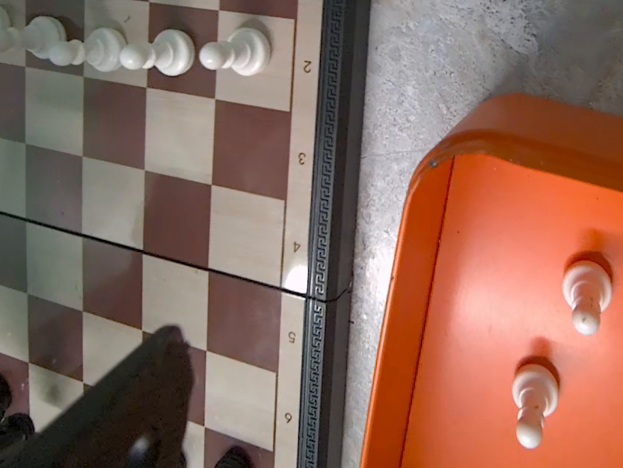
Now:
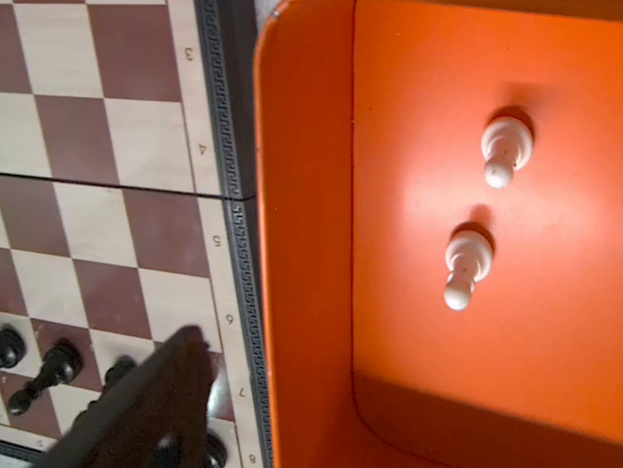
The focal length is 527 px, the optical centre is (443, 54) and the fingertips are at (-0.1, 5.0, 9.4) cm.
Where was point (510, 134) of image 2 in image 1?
[592, 280]
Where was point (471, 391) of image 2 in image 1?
out of view
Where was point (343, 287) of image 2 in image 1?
[405, 404]
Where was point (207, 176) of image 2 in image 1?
[295, 274]
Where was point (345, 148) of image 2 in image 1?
[429, 268]
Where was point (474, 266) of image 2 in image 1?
[542, 403]
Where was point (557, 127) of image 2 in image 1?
out of view
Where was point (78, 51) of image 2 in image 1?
[197, 139]
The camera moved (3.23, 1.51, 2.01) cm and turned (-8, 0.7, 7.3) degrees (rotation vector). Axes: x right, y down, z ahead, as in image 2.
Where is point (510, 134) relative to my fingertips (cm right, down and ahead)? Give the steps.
In image 1: (592, 280)
Lens distortion: small
Corrected for the turn = (592, 280) rotated by (8, -0.7, -7.3) degrees = (600, 178)
Shift in x = 600 - 510 = 90 px
Pixels from centre = 600 - 443 = 157 px
Depth = (focal length · move right - pixels from centre · move ahead) / shift = (527 · 3.23 - 157 · 2.01) / 90 = (1702.21 - 315.57) / 90 = 1386.64 / 90 = 15.4 cm
Right of the camera = (x - centre x) · depth / focal length = (510 - 443) · 15.4 / 527 = 2.0 cm
Down from the camera = (y - centre y) · depth / focal length = (134 - 54) · 15.4 / 527 = 2.3 cm
From the fingertips = (right, down, depth) - fingertips = (2.0, 2.3, 15.4) - (-0.1, 5.0, 9.4) = (2.1, -2.7, 6.0) cm
Between the fingers? no
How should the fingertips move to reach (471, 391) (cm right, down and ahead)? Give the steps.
In image 1: out of view, so can't triangulate
Depth by eye ≈ 19.0 cm
Right of the camera ≈ 1.0 cm
Down from the camera ≈ 11.4 cm
From the fingertips = (right, down, depth) - fingertips = (1.0, 11.4, 19.0) - (-0.1, 5.0, 9.4) = (1.1, 6.4, 9.6) cm
Between the fingers? no
